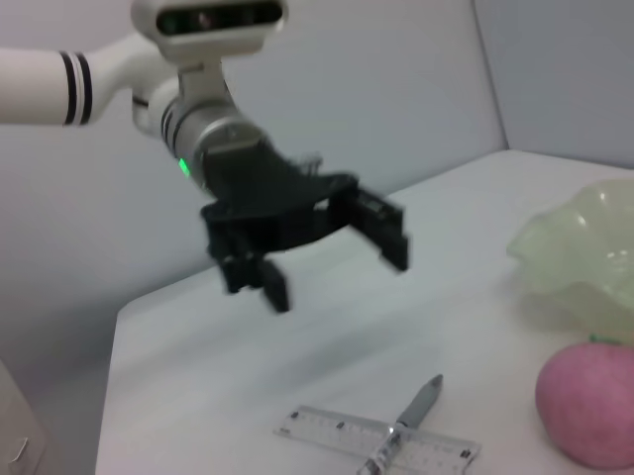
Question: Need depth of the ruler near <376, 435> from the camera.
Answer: 0.387 m

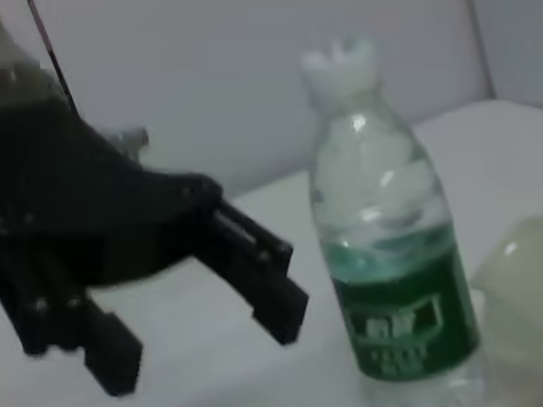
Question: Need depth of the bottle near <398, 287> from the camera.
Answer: 0.412 m

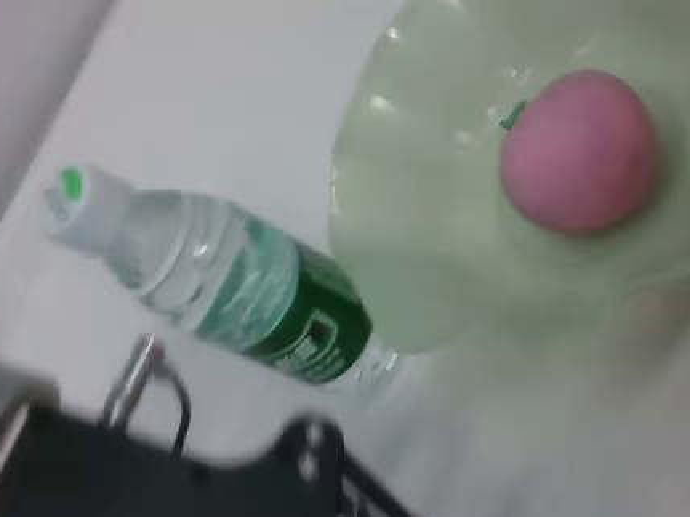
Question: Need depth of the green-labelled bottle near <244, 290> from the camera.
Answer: 0.394 m

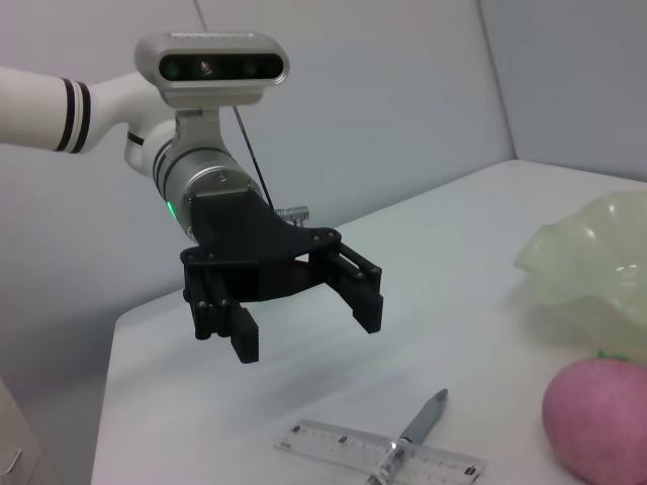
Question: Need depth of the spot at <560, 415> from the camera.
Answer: 0.308 m

